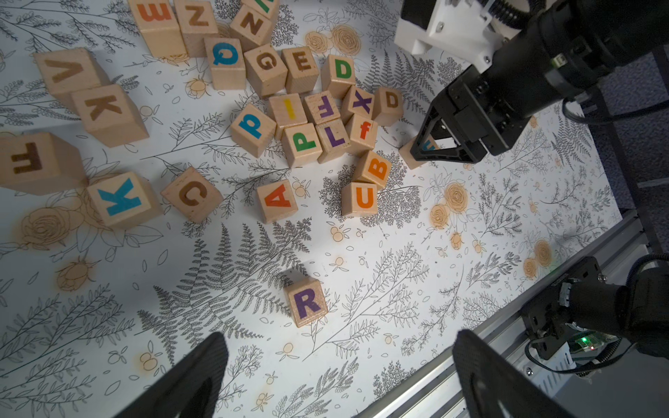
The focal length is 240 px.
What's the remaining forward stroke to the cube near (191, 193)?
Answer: 10.6 cm
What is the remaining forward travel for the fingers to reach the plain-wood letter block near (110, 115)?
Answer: 12.1 cm
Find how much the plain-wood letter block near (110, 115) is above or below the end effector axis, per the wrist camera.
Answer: up 6.7 cm
